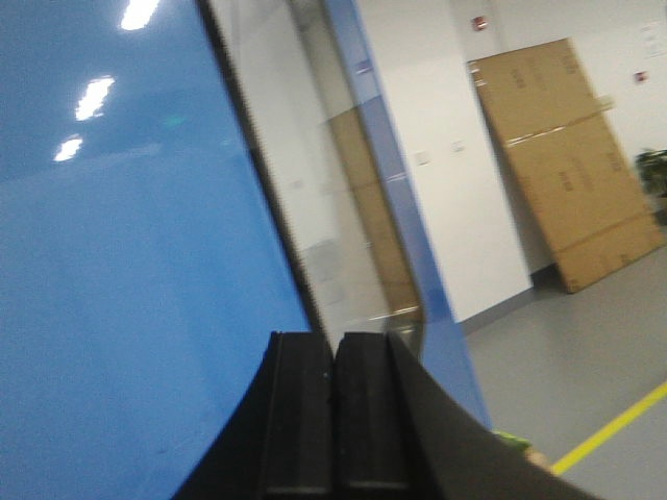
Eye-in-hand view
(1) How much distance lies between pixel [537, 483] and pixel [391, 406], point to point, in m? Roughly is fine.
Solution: Best guess: 0.03 m.
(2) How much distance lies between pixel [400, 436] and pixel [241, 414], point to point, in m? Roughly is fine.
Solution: Best guess: 0.03 m.
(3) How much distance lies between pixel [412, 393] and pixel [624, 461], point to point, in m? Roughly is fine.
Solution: Best guess: 2.42 m.
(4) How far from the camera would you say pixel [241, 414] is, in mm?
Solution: Its depth is about 89 mm.
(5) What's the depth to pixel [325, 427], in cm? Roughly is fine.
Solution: Somewhere near 8 cm.
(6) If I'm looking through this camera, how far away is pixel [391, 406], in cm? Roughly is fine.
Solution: About 9 cm from the camera.
